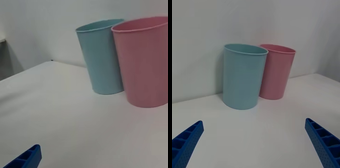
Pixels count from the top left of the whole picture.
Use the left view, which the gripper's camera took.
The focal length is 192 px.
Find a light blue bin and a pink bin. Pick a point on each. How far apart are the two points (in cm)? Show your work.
Light blue bin: at (102, 56), depth: about 58.7 cm
Pink bin: at (145, 60), depth: about 47.6 cm
Offset in the image plane: about 11.8 cm
Depth offset = 58.7 - 47.6 = 11.1 cm
Straight-line distance = sqrt(offset in the image plane^2 + depth offset^2) = sqrt(11.8^2 + 11.1^2) = 16.2 cm
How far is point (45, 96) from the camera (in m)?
0.74
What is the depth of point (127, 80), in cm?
54.0
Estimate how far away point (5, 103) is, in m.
0.75
